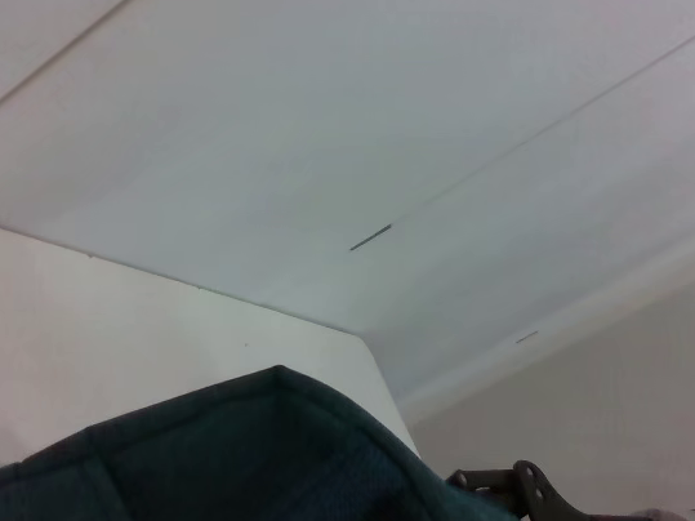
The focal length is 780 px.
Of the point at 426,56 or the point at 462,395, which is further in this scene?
the point at 462,395

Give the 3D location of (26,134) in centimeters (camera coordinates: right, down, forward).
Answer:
(-16.2, -6.4, 39.3)

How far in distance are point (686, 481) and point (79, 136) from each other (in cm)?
125.9

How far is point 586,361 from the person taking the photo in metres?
1.428

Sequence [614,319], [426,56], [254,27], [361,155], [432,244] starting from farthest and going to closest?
[614,319] → [432,244] → [361,155] → [426,56] → [254,27]

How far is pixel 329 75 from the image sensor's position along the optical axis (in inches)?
17.57

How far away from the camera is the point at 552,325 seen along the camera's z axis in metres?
1.260

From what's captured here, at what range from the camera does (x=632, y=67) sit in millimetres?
584

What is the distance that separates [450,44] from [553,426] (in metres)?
1.099

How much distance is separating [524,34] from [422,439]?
3.691 feet

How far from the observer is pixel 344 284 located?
0.761m

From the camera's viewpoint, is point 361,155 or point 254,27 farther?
point 361,155

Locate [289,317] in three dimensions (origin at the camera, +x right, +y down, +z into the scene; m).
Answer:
(-0.058, 0.057, 0.779)

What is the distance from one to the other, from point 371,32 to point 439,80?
8.2 cm

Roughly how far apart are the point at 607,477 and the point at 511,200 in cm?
85.2

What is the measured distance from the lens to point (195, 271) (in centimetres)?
60.6

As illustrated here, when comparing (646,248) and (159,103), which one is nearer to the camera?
(159,103)

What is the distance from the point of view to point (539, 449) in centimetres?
143.6

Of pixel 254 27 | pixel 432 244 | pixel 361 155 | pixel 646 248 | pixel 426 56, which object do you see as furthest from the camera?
pixel 646 248

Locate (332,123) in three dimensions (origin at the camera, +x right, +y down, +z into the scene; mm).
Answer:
(-10, -86, 492)

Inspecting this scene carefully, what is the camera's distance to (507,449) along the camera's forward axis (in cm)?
145.3

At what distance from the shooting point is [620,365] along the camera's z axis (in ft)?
4.621

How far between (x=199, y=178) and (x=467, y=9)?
18.7cm
